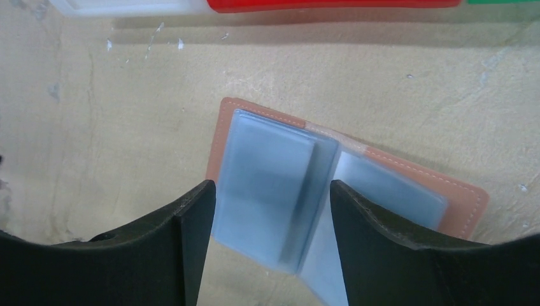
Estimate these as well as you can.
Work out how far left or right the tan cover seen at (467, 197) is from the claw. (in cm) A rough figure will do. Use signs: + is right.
11
